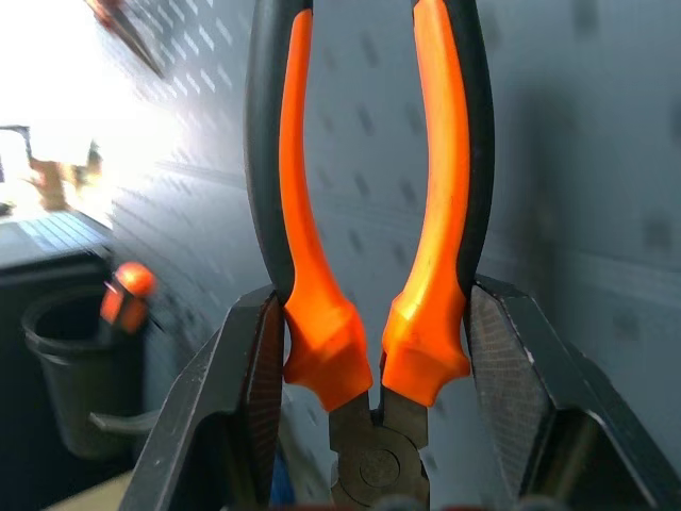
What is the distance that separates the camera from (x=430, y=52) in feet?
0.256

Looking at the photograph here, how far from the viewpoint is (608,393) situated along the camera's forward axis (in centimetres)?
6.3

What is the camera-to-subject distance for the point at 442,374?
0.087m

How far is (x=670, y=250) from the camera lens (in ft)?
0.346

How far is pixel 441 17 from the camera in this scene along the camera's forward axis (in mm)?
75

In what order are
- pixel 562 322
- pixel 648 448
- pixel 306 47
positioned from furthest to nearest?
pixel 562 322, pixel 306 47, pixel 648 448

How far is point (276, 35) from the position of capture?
0.242 ft

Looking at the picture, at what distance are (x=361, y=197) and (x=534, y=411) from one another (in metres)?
0.125

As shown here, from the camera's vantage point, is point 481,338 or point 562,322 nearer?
point 481,338

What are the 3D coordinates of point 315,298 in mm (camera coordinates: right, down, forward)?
(-4, 9, 85)

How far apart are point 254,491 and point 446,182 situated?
0.214ft

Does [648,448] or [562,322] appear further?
[562,322]

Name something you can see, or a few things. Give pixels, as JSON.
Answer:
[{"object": "pliers", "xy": [310, 214]}]

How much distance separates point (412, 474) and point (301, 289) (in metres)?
0.049

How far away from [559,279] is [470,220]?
63 mm

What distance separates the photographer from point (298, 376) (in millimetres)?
88

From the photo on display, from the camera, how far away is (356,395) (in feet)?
0.299

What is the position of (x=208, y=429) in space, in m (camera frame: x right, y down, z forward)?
(-0.019, 0.026, 0.061)
